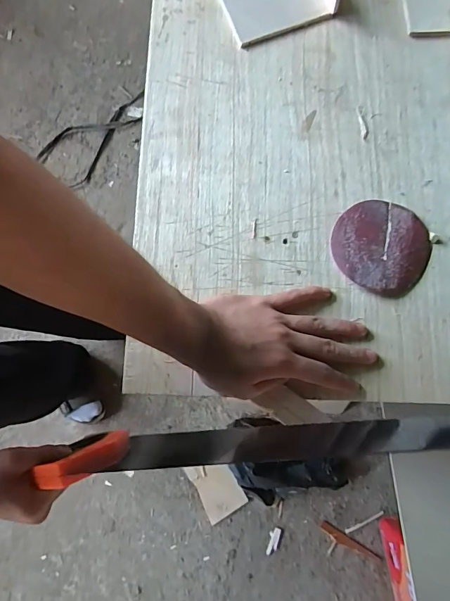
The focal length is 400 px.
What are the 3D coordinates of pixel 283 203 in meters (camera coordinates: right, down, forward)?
(0.061, -0.101, 0.415)

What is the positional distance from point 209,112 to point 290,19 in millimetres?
147

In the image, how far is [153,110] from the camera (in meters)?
0.44

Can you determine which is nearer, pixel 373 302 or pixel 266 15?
pixel 373 302

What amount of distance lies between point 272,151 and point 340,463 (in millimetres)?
894

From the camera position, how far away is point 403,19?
459mm

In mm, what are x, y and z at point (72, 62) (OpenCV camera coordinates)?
(-522, -810, 1359)

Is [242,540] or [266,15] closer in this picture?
[266,15]

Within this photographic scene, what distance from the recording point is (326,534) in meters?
1.03

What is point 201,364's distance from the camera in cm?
33.2

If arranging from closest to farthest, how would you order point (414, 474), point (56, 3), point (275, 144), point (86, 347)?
point (275, 144)
point (414, 474)
point (86, 347)
point (56, 3)

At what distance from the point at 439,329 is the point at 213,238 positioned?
0.24 m

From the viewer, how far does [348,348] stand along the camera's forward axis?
1.209 ft

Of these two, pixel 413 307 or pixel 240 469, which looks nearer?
pixel 413 307

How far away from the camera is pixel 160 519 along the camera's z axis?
3.455ft

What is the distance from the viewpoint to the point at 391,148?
42.4 centimetres

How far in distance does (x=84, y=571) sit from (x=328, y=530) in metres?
0.64

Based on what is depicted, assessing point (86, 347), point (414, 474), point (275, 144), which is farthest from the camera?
point (86, 347)

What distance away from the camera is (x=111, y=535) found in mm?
1045

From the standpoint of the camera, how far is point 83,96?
4.384 ft

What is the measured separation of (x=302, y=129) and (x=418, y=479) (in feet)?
2.95

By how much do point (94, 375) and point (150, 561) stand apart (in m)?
0.50

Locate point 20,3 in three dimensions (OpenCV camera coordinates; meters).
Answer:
(-0.714, -1.035, 1.391)
